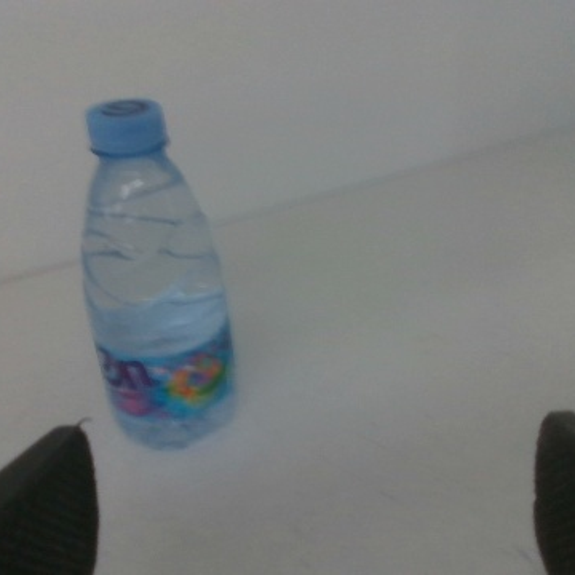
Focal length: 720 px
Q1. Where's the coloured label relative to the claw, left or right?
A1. Left.

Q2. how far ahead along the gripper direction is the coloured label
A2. Around 19.4 cm.

